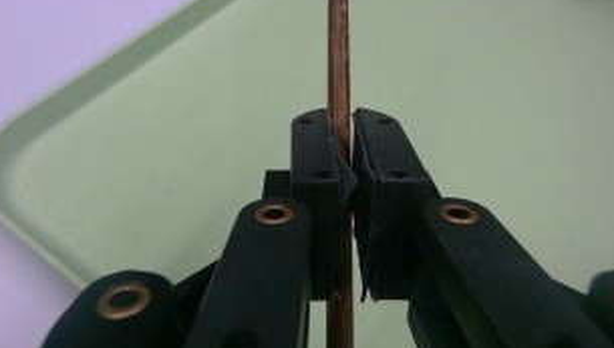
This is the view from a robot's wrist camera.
Compute the depth of the chopstick at (x=339, y=47) in camera coordinates. In inches, please. Format: JSON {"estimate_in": 4.7}
does the green tray at (x=540, y=127) exceed 5.8 in in distance from the camera
Format: JSON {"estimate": true}
Farther one, the point at (x=520, y=262) or the point at (x=23, y=196)? Format: JSON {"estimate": "point at (x=23, y=196)"}
how far away is the green tray at (x=540, y=127) from the point at (x=250, y=25)
In inches, please. Format: JSON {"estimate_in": 7.0}
